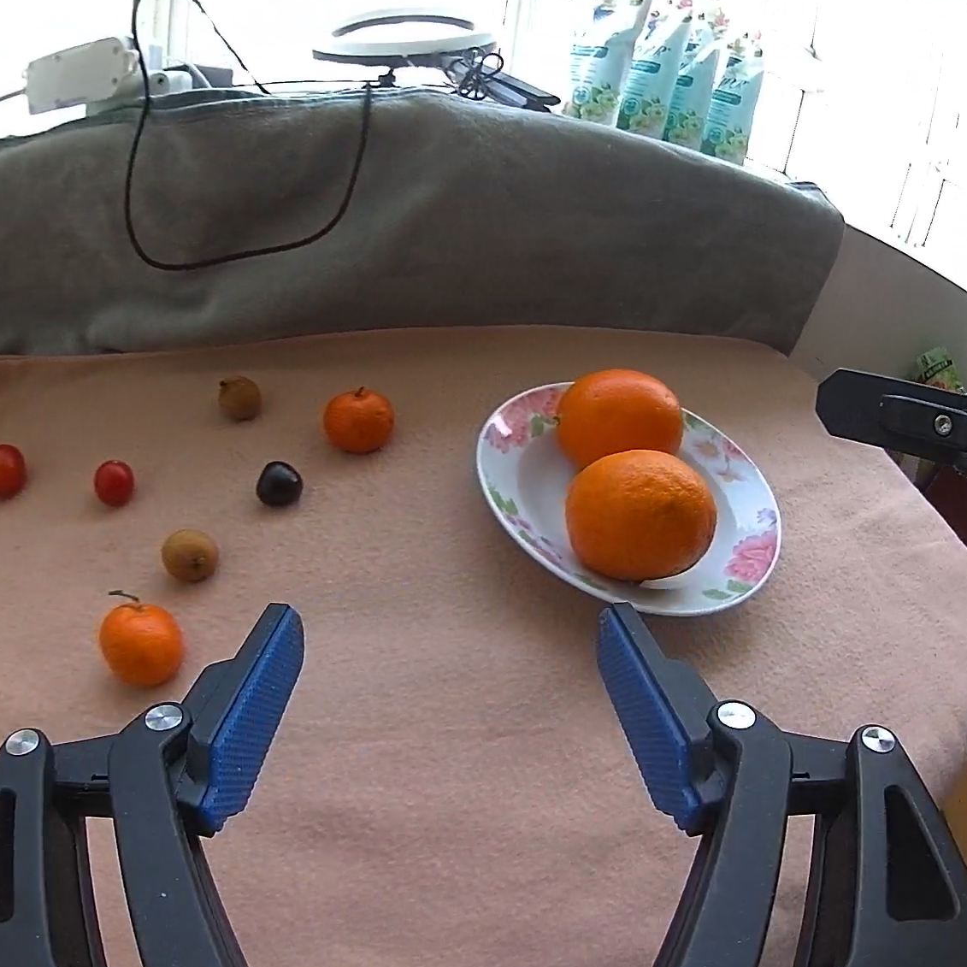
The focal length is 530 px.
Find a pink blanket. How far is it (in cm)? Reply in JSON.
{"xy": [452, 838], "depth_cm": 15.5}
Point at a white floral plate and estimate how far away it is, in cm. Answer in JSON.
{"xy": [524, 467], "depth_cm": 29.4}
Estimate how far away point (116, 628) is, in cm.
17.2
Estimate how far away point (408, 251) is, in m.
0.337
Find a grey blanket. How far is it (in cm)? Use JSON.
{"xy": [481, 212], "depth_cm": 33.4}
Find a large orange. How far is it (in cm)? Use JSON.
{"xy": [638, 513], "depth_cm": 20.7}
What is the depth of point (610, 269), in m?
0.400
